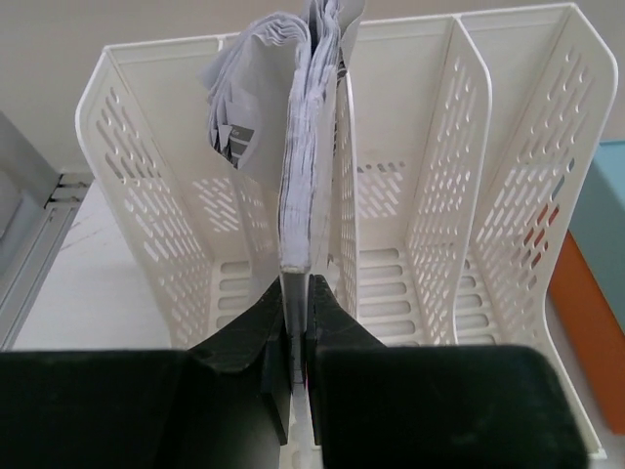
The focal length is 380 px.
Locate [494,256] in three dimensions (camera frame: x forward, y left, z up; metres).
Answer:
(0.405, -0.191, -0.018)

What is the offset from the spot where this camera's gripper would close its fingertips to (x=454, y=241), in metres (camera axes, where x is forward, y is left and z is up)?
(0.158, -0.118, 0.015)

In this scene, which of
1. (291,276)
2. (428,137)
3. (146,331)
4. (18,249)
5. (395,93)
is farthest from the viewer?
(18,249)

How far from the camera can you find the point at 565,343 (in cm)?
39.4

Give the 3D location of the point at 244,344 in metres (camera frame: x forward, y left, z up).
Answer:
(0.081, 0.015, -0.022)

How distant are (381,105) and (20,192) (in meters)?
0.58

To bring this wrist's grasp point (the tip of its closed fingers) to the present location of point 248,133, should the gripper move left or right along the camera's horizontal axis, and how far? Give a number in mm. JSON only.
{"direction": "left", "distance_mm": 20}

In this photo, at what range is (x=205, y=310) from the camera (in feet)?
1.39

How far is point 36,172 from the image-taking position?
0.59m

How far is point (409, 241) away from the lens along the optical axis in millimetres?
448

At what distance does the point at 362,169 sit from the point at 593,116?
0.19 m

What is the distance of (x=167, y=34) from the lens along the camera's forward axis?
412mm

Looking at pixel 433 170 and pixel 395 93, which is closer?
pixel 395 93

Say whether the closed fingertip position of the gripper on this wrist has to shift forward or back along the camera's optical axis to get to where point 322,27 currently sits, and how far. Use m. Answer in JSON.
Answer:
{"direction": "back", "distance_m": 0.035}

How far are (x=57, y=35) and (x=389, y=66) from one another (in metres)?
0.38

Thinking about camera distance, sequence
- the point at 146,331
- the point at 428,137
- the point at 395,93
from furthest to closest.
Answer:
the point at 146,331, the point at 428,137, the point at 395,93

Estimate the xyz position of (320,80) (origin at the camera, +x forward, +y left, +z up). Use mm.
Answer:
(108, -2, 45)

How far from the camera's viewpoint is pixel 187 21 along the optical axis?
1.314 ft

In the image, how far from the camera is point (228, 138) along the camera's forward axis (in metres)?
0.15

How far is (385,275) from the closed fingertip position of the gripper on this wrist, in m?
0.32

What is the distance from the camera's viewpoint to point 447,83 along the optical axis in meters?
0.28

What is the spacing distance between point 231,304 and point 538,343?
1.025 ft

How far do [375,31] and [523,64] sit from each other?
11.8cm

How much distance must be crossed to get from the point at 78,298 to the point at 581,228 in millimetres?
561

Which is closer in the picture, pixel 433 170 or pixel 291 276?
pixel 291 276

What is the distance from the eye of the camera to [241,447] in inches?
2.39
